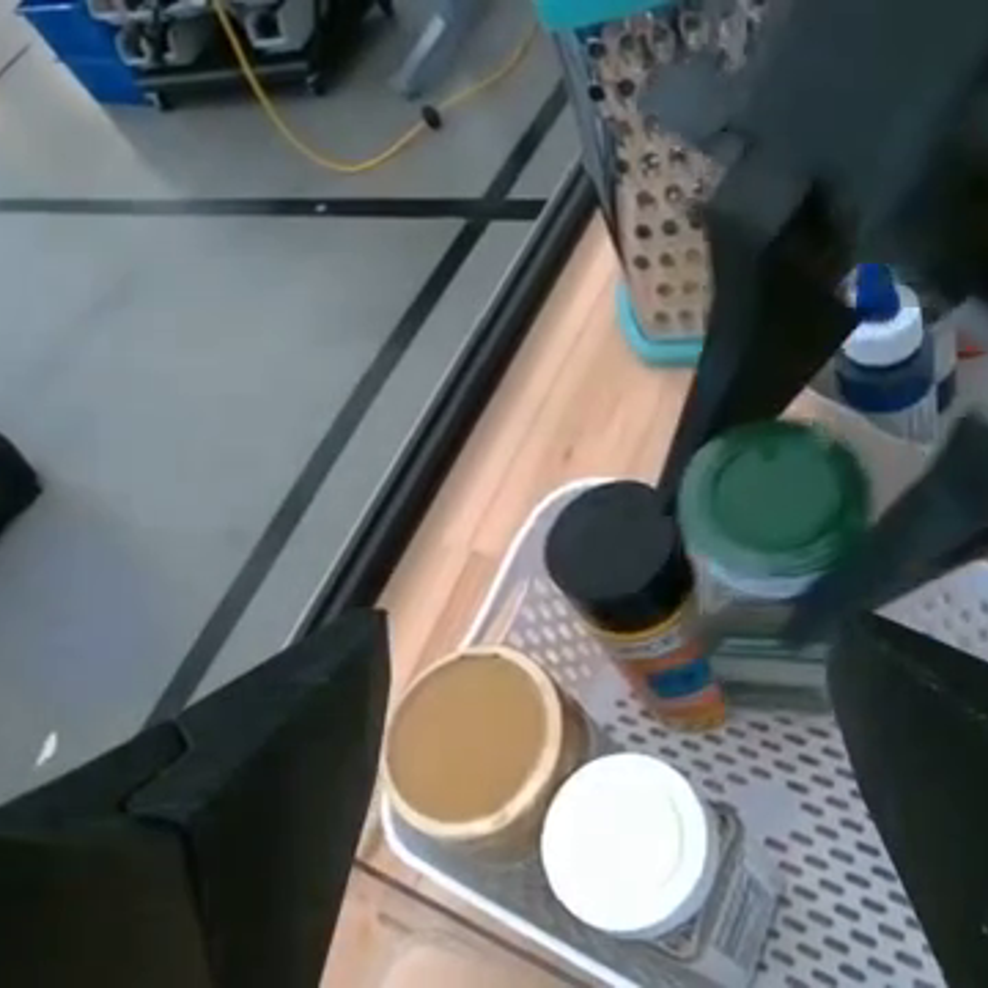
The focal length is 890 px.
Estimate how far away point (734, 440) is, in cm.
22.1
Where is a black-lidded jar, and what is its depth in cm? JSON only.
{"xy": [616, 553], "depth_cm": 27.6}
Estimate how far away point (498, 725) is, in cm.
25.6
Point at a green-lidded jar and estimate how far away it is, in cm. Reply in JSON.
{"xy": [775, 484], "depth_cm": 21.3}
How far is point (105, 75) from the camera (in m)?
3.301
